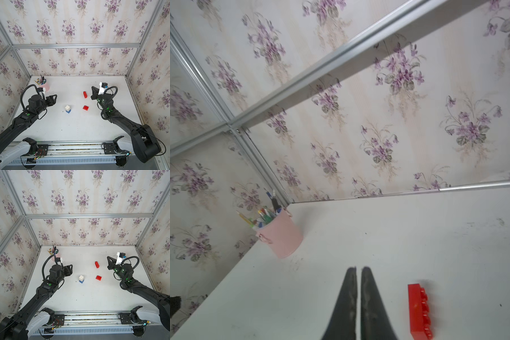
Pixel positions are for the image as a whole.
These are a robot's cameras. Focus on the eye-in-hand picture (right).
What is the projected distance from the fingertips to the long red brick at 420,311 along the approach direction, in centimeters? Still 10.1 centimeters.
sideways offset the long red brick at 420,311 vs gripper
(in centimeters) Approximately 9.5 centimeters right.
